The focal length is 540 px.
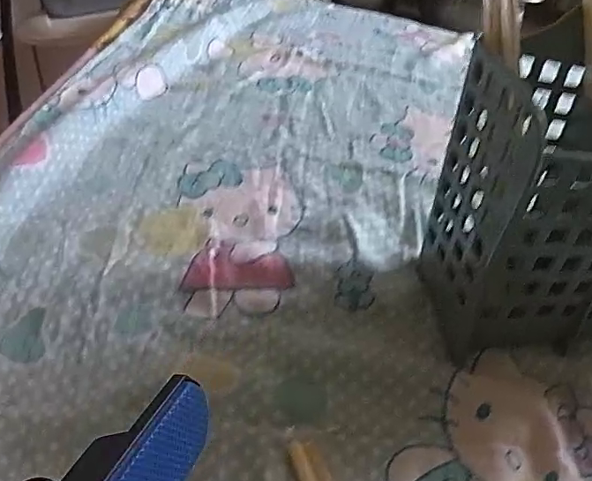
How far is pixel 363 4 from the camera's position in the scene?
3.228 feet

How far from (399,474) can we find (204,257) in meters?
0.13

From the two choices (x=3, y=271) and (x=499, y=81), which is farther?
(x=3, y=271)

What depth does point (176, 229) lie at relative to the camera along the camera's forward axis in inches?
10.56

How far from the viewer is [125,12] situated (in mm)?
487

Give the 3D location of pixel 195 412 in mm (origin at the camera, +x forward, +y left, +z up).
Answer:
(110, 22, -36)

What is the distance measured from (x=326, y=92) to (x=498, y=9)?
8.88 inches

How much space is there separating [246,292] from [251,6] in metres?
0.39

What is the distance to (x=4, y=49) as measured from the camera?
58.7 centimetres

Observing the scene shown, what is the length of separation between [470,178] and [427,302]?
67 millimetres

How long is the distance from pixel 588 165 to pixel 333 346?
123 millimetres

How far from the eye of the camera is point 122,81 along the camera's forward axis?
36.7cm

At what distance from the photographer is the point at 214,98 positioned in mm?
378

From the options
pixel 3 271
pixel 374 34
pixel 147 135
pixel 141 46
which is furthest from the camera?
pixel 374 34

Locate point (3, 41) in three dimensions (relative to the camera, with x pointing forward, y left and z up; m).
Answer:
(0.581, 0.381, 0.238)

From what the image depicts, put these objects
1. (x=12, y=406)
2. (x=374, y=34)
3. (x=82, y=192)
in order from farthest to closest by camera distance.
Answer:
(x=374, y=34), (x=82, y=192), (x=12, y=406)

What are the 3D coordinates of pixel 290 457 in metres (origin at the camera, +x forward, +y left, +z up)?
(0.183, 0.004, -0.076)

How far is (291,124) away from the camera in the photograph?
36.5cm

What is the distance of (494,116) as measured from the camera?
189 millimetres

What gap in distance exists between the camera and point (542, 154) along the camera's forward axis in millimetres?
158

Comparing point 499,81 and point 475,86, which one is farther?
point 475,86

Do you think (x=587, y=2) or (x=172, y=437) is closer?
(x=172, y=437)

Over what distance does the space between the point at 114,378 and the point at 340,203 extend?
0.518 feet
